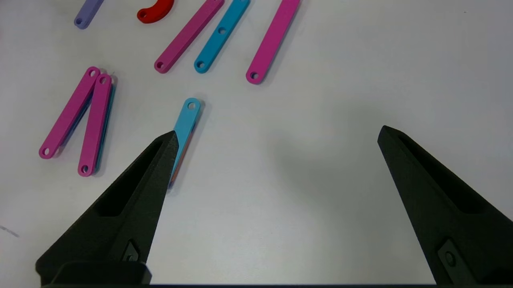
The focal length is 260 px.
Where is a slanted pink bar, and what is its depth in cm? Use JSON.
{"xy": [63, 125], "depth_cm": 32.1}
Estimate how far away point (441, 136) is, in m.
0.268
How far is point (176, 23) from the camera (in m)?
0.339
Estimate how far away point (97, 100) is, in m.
0.320
